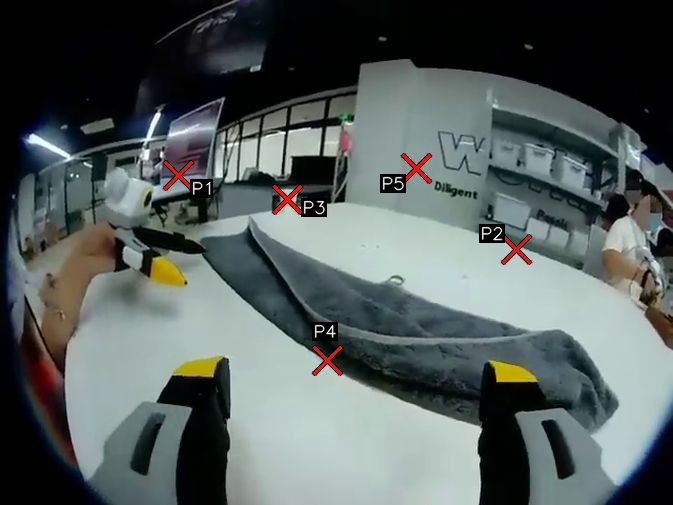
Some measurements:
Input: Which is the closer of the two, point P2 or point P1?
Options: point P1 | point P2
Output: point P1
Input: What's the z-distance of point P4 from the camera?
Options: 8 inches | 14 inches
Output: 8 inches
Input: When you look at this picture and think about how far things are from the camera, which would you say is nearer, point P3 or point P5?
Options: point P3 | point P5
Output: point P3
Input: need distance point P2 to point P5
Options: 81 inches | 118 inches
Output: 81 inches
